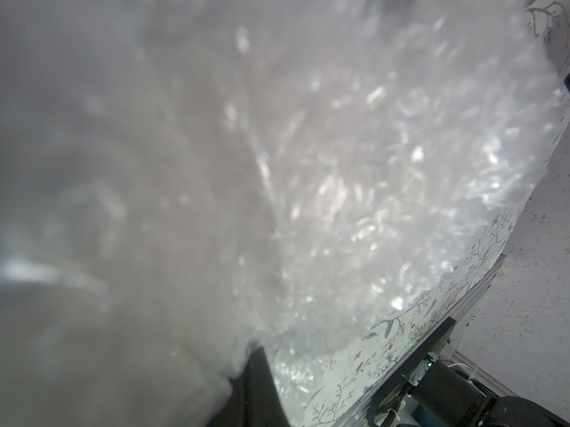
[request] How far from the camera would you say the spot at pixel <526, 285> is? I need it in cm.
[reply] Around 52.3 cm.
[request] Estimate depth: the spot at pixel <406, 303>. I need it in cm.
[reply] That's 20.9 cm.
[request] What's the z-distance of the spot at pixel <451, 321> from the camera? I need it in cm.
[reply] Its depth is about 38.9 cm.
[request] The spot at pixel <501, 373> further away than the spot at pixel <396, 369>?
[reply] Yes.
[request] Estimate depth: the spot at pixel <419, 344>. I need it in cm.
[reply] Estimated at 34.4 cm.
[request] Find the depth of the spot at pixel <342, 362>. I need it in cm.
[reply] The depth is 19.2 cm.
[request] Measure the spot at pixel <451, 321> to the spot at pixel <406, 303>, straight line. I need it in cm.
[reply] My estimate is 24.5 cm.
